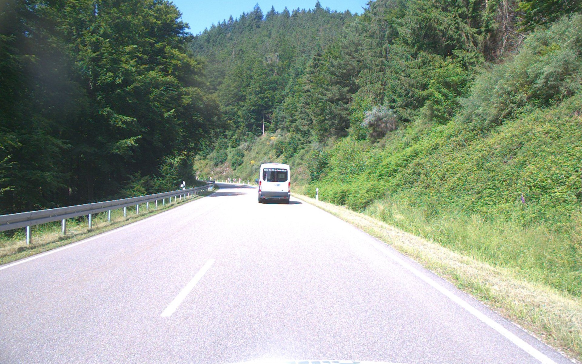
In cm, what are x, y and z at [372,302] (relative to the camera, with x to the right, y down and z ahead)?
(97, 150, 622)

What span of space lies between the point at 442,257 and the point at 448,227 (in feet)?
17.6

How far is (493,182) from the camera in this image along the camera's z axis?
15900 mm

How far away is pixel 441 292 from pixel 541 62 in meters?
17.2

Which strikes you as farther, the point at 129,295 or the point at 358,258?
the point at 358,258

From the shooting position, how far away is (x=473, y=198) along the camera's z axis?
15.5m

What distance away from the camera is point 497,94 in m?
22.7

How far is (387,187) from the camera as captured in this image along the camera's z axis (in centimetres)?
2640

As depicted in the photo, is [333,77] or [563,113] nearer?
[563,113]

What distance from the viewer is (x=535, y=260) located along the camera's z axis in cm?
995

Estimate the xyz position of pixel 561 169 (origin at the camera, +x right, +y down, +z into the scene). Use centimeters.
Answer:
(695, -24, 1282)

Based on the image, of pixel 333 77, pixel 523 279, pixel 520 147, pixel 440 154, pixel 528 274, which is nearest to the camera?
pixel 523 279

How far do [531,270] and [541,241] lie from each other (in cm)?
106

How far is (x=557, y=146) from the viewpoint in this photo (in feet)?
48.6

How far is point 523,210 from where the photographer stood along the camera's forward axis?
12.3 meters

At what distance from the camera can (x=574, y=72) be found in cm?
1944

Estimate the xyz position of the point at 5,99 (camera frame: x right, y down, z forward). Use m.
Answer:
(-16.57, -4.33, 27.95)

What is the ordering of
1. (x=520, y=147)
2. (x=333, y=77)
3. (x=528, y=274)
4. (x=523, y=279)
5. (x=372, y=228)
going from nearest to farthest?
(x=523, y=279) → (x=528, y=274) → (x=372, y=228) → (x=520, y=147) → (x=333, y=77)

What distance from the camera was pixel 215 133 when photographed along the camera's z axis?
7677cm

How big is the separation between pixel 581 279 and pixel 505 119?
1485cm

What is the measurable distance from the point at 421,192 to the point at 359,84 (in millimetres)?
45220

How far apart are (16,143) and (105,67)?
95.7ft

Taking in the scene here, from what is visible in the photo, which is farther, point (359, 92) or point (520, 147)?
point (359, 92)
